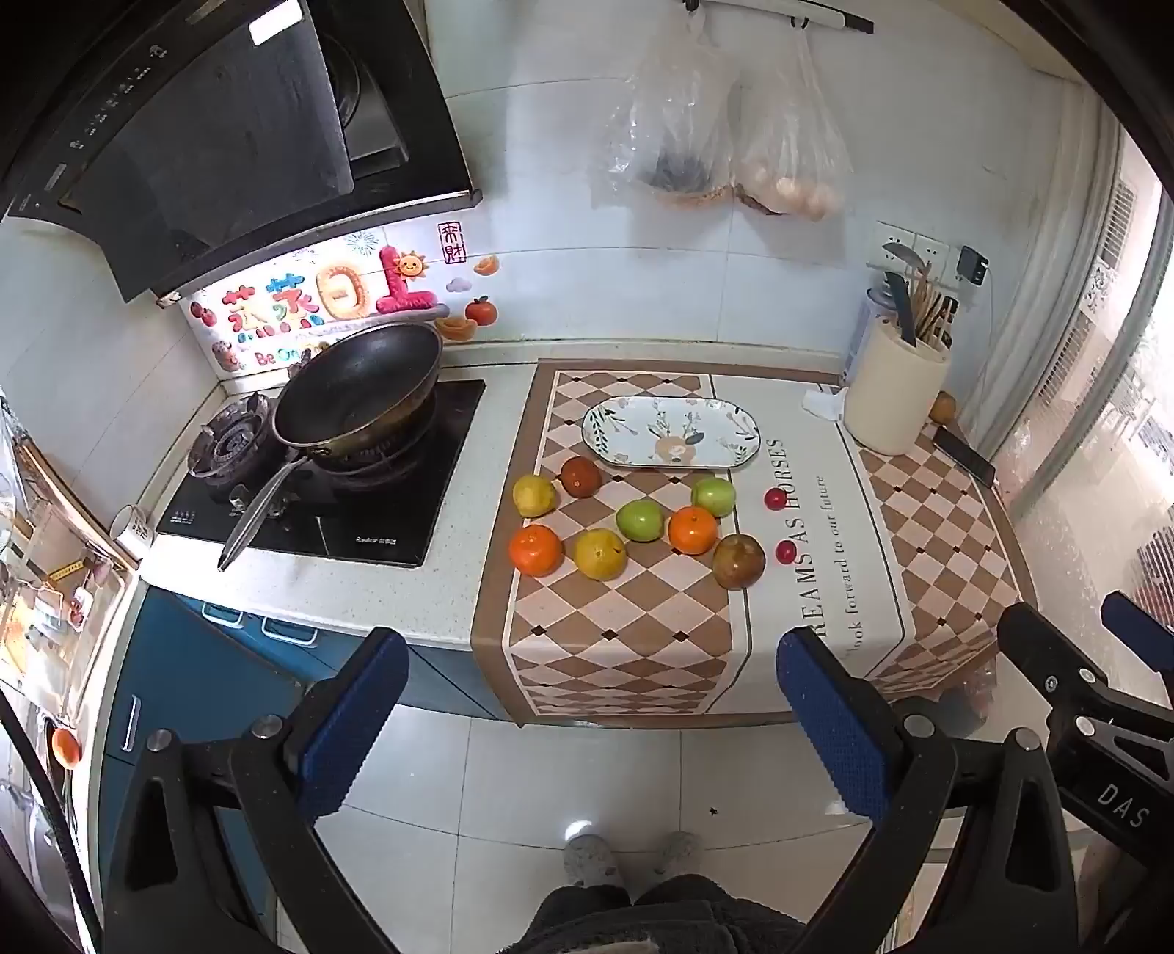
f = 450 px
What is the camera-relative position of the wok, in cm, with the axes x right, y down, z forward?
-41.9, -18.9, 72.3

